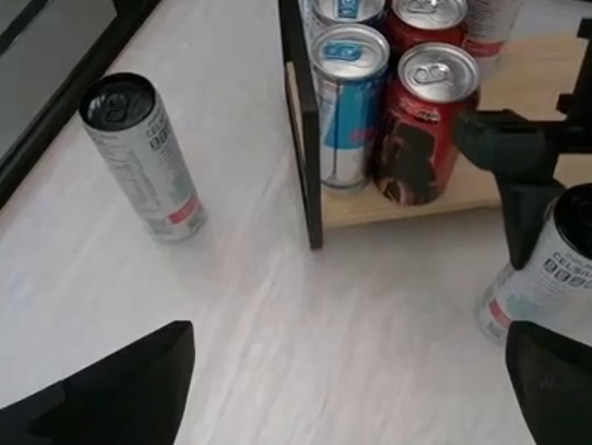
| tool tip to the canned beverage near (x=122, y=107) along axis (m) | 0.249 |
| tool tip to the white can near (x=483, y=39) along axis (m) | 0.380 |
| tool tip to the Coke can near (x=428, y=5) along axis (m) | 0.296 |
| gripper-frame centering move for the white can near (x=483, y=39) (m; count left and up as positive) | -0.152, 0.089 |
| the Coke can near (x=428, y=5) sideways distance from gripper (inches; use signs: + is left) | -3.2 |
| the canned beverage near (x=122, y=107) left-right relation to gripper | left |
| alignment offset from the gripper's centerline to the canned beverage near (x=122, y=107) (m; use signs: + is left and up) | 0.134, 0.037 |
